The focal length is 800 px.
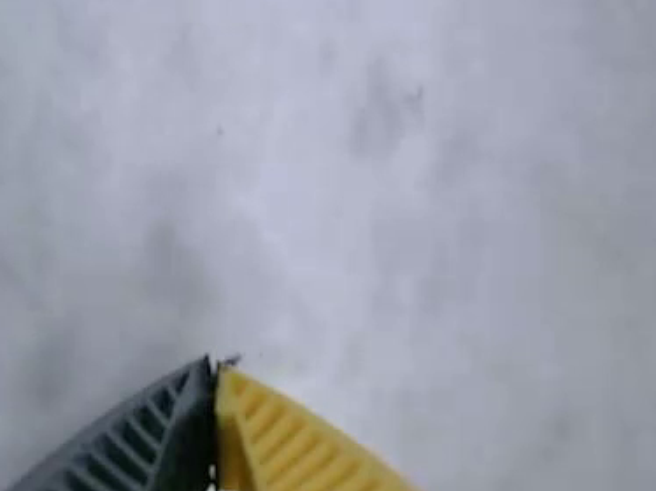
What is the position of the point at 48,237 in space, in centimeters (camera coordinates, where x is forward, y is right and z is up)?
(13.0, -4.7, 0.1)

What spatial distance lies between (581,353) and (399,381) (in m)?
0.03

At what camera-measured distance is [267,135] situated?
0.13 metres

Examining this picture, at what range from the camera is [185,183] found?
0.426 feet

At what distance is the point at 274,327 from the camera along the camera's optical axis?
5.20 inches

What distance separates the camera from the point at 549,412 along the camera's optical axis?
13.4cm

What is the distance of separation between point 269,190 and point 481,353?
0.04 m

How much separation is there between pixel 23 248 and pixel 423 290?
0.220 feet

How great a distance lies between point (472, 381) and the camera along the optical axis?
0.13 meters

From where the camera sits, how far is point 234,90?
129 mm

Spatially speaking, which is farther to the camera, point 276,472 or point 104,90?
point 104,90

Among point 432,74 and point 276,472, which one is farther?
point 432,74

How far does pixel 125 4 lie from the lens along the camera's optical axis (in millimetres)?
127

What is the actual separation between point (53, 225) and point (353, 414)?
0.194ft

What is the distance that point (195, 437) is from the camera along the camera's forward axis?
11.4 cm

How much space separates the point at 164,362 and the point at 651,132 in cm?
8.6

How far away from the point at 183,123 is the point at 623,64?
6.9 cm

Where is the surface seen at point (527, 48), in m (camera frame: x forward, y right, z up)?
(0.129, 0.031, 0.031)

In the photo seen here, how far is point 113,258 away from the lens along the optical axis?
13.1 cm

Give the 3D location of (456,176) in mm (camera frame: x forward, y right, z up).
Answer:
(130, 20, 11)

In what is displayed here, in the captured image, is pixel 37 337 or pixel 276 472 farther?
pixel 37 337
